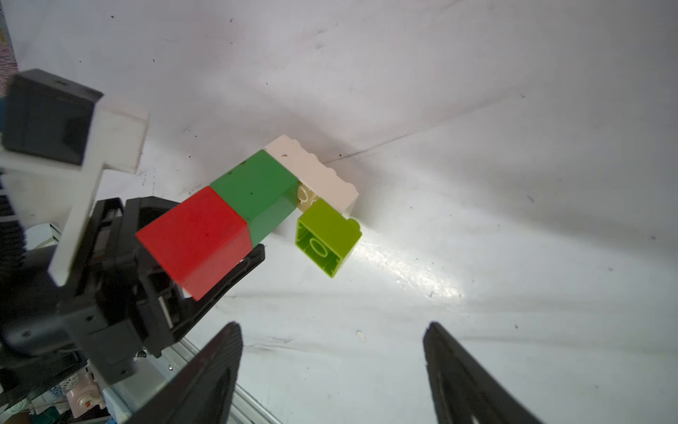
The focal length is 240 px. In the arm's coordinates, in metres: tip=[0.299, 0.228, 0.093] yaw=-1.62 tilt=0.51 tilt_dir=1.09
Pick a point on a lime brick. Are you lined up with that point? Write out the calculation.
Lime brick: pixel (328, 235)
Spot straight below the gripper: (385, 255)
Error right in the image ≈ -0.020 m
Error up in the image ≈ 0.026 m
Image right, in the arm's axes = (cos(yaw), sin(yaw)) = (cos(-1.62), sin(-1.62)) = (-0.049, -0.999)
Image up, in the arm's axes = (-sin(yaw), cos(yaw)) = (0.999, -0.049)
Move = error right · image right + error up · image up = -0.020 · (-0.049, -0.999) + 0.026 · (0.999, -0.049) = (0.027, 0.019) m
Goal = tip + move = (0.299, 0.228) + (0.027, 0.019) = (0.326, 0.247) m
Length of the move = √(0.027² + 0.019²) = 0.033 m
Lined up (within 0.02 m)? 0.033 ≥ 0.02, so no
